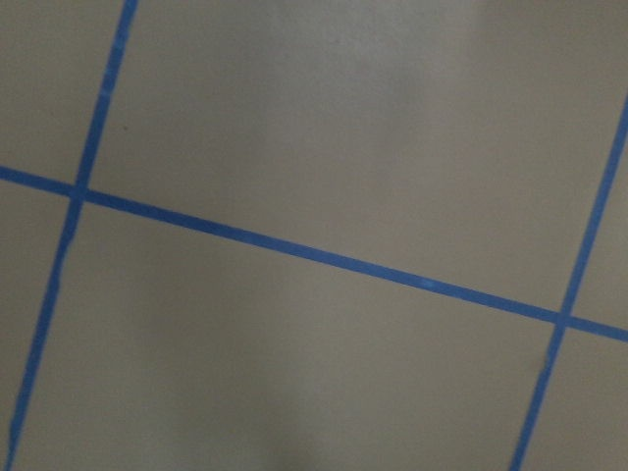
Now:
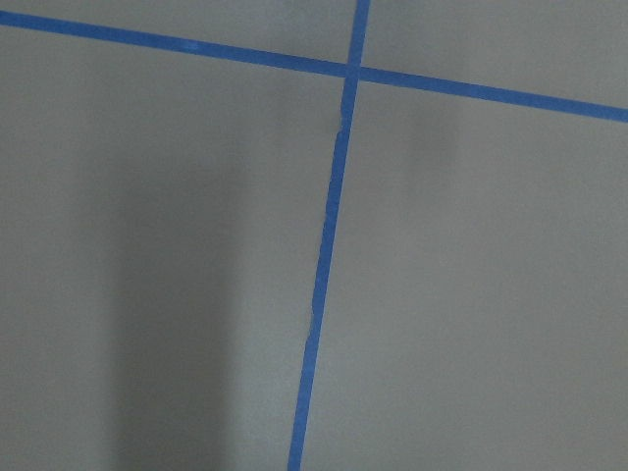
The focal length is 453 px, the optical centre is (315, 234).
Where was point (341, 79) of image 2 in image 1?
[552, 325]
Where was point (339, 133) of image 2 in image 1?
[541, 371]
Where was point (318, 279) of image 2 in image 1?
out of view
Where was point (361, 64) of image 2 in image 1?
[571, 314]
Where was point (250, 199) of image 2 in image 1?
[457, 421]
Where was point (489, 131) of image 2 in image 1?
out of view
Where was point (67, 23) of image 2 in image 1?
[320, 251]
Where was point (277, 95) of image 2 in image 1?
[494, 333]
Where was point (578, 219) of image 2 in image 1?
out of view
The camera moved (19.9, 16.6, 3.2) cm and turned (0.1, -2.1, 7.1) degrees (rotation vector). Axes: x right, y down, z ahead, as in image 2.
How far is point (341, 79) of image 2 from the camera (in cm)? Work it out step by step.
Match in image 1: (552, 325)
Lens distortion: small
With the camera's turn undone = (552, 325) rotated by (-0.1, 2.1, -7.1) degrees = (583, 296)
Disparity in x = 583 − 341 = 242 px
Pixels from centre = 583 − 315 = 268 px
Depth = (focal length × move right − pixels from centre × move ahead) / disparity = (453 × 19.9 − 268 × 3.2) / 242 = (9014.7 − 857.6) / 242 = 8157.1 / 242 = 33.7 cm
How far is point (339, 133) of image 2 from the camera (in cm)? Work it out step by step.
Match in image 1: (541, 371)
Lens distortion: small
With the camera's turn undone = (541, 371) rotated by (-0.1, 2.1, -7.1) degrees = (578, 344)
Disparity in x = 578 − 339 = 239 px
Pixels from centre = 578 − 315 = 263 px
Depth = (focal length × move right − pixels from centre × move ahead) / disparity = (453 × 19.9 − 263 × 3.2) / 239 = (9014.7 − 841.6) / 239 = 8173.1 / 239 = 34.2 cm
